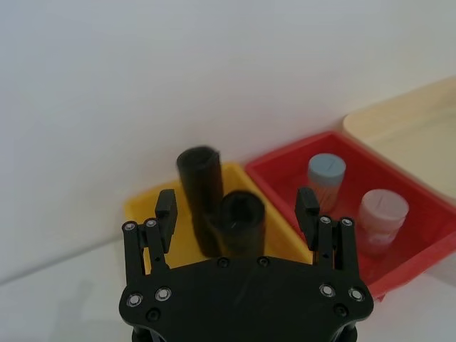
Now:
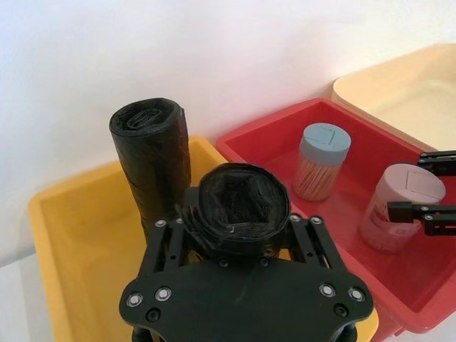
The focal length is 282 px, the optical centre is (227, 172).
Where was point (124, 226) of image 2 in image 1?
[178, 225]
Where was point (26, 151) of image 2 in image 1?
[123, 174]
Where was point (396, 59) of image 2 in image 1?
[410, 92]
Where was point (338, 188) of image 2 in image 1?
[342, 204]
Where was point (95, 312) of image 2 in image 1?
hidden
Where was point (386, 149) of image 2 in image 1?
[379, 175]
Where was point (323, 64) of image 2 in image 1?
[335, 103]
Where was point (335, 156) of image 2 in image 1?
[332, 181]
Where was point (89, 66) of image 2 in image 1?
[163, 124]
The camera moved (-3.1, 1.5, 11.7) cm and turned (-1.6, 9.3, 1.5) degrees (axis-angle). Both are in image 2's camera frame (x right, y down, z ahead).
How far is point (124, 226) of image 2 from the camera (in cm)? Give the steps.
In image 1: (178, 225)
Lens distortion: small
Corrected for the turn = (178, 225) rotated by (1.6, -9.3, -1.5) degrees = (131, 221)
Parallax in x = 131 - 124 = 7 px, too small to triangulate
Depth: about 30.0 cm
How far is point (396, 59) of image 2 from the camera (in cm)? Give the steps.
In image 1: (410, 92)
Lens distortion: small
Corrected for the turn = (410, 92) rotated by (1.6, -9.3, -1.5) degrees = (350, 87)
Parallax in x = 350 - 396 = -46 px
Pixels from centre = 350 - 227 = 123 px
Depth = (focal length * move right - pixels from centre * move ahead) / parallax = (282 * (-3.1) - 123 * 11.7) / (-46) = (-874.2 - 1439.1) / (-46) = -2313.3 / (-46) = 50.3 cm
